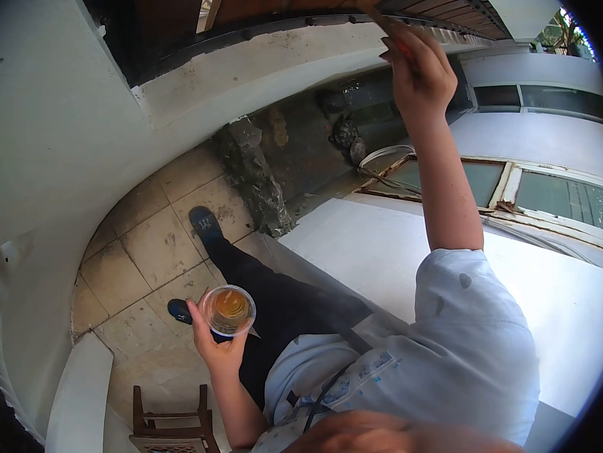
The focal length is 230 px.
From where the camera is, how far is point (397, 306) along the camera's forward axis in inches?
18.67

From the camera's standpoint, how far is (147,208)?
0.927m

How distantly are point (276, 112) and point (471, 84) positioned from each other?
3015 millimetres

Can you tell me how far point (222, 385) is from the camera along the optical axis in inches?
12.74

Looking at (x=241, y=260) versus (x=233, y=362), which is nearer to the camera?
(x=233, y=362)

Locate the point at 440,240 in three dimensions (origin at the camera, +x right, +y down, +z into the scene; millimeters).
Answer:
(218, 23, 315)

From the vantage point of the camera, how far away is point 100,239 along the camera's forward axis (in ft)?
2.658

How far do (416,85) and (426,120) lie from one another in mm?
46

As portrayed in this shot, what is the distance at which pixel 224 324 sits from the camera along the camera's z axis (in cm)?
37.2

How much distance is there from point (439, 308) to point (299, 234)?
74.2 cm

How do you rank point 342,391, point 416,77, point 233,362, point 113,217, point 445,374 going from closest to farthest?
point 445,374
point 416,77
point 342,391
point 233,362
point 113,217

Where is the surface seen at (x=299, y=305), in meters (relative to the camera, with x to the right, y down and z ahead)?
(-0.003, 0.191, 0.537)

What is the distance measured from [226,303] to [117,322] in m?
1.056

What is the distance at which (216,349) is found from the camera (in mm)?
324

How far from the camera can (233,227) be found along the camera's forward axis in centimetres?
113.9

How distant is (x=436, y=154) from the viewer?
9.89 inches

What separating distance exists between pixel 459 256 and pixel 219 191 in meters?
1.047

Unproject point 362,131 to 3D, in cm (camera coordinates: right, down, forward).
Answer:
(48.5, -72.9, 165.3)

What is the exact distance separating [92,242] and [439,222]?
1.315m

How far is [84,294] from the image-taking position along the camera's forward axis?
78.1 cm

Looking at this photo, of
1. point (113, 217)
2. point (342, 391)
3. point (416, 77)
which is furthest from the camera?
point (113, 217)

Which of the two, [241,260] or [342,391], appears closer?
[342,391]
